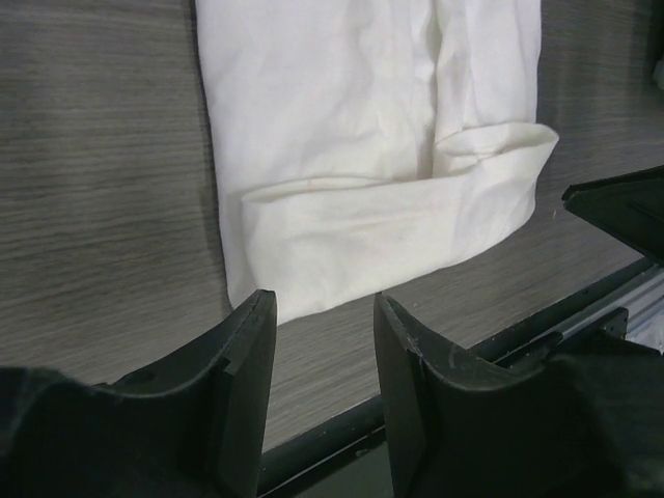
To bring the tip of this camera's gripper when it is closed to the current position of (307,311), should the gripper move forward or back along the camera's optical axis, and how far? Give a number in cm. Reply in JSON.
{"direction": "forward", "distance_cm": 6.1}

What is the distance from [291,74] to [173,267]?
0.106 meters

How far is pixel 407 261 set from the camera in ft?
0.784

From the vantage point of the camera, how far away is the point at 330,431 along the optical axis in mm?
271

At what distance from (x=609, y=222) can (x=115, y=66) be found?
30.7 cm

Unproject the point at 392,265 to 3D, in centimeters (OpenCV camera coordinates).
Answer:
(3.4, 0.8, 23.4)

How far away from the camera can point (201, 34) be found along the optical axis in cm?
16.9

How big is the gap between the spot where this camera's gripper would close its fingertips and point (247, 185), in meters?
0.073

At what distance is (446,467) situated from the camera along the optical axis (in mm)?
65

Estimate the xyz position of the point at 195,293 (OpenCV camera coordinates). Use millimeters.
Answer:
(-66, 20, 194)

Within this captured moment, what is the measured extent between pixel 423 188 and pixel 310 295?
0.092 meters

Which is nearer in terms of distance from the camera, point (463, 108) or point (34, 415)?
point (34, 415)

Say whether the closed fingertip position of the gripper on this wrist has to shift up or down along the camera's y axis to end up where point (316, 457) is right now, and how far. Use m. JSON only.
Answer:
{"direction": "down", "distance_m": 0.120}

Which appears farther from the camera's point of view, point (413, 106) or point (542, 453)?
point (413, 106)

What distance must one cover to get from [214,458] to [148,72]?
15.6cm

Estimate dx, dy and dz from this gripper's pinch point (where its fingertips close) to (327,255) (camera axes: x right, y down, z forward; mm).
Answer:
(0, -16, 63)

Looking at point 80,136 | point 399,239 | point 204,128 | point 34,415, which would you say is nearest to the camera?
point 34,415

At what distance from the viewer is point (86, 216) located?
162 millimetres

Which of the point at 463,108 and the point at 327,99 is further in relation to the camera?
the point at 463,108

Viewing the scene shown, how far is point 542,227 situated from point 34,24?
1.264 ft

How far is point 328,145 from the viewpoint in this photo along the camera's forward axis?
0.702 ft

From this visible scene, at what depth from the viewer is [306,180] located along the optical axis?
0.685 feet

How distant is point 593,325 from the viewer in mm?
480

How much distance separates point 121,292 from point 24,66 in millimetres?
91

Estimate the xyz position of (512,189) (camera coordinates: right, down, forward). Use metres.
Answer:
(0.130, -0.045, 0.295)

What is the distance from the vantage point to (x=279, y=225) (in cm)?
18.8

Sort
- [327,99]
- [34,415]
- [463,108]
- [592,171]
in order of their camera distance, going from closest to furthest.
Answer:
[34,415] < [327,99] < [463,108] < [592,171]
